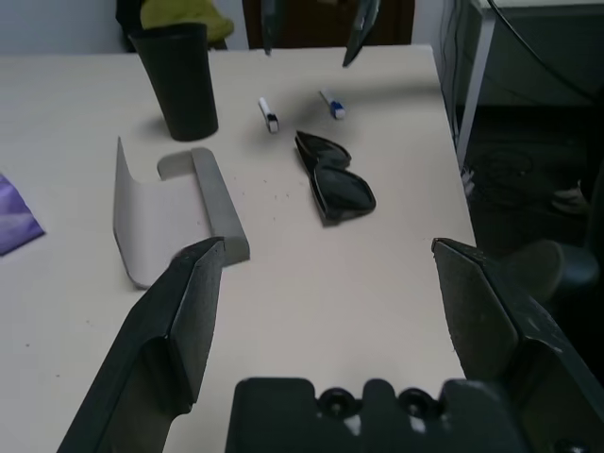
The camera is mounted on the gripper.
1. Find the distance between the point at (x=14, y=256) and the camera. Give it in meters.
0.294 m
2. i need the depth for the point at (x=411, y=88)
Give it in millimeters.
514 mm
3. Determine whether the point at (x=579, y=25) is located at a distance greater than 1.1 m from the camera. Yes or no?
yes
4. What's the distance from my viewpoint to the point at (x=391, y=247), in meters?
0.268 m
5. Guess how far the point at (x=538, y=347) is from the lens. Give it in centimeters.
7.3 cm
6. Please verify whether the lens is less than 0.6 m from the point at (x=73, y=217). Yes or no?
yes
